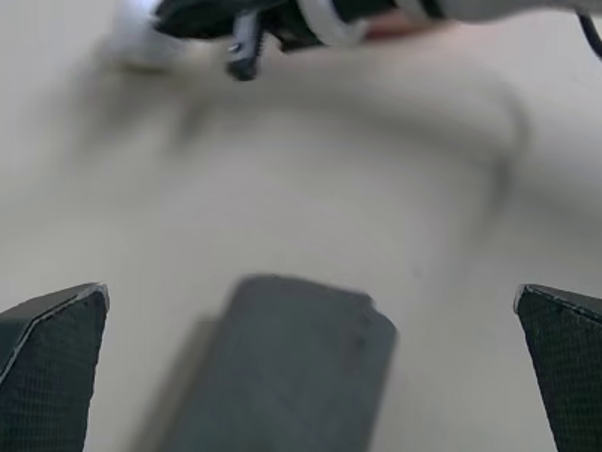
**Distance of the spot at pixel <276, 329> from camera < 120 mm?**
no

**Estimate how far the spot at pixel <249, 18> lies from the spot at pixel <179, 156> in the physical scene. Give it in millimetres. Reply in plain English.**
The actual distance between the spot at pixel <179, 156> and the spot at pixel <249, 18> is close to 73 mm.

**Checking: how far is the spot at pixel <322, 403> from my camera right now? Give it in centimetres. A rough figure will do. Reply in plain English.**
Measured from the camera, the spot at pixel <322, 403> is 17 cm away.

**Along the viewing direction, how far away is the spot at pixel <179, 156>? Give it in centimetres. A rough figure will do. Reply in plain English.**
The spot at pixel <179, 156> is at a depth of 29 cm.

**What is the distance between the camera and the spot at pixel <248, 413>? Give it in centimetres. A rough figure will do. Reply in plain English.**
The spot at pixel <248, 413> appears at a camera distance of 17 cm.

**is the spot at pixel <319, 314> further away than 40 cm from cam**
no

